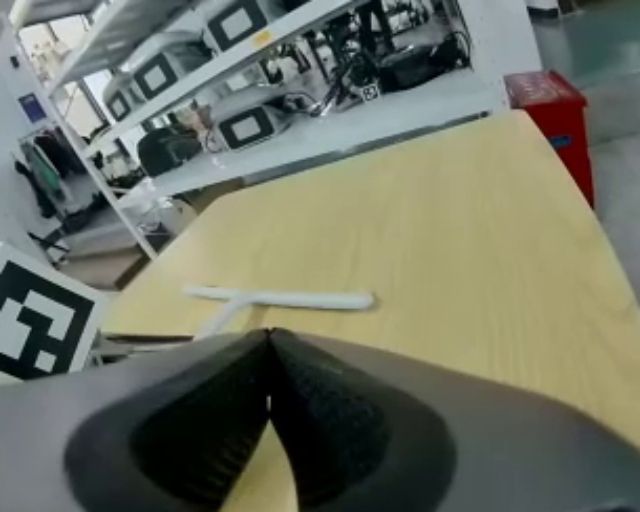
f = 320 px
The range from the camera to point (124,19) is 94 centimetres.
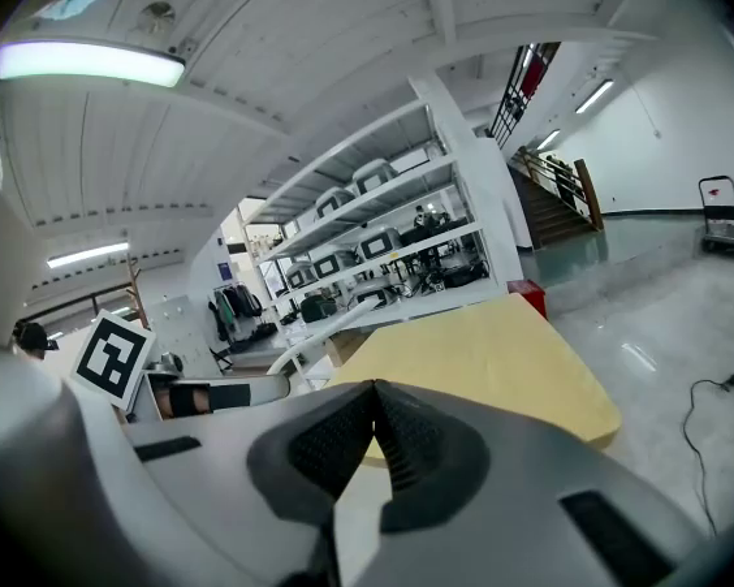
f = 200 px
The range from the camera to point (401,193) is 139 centimetres.
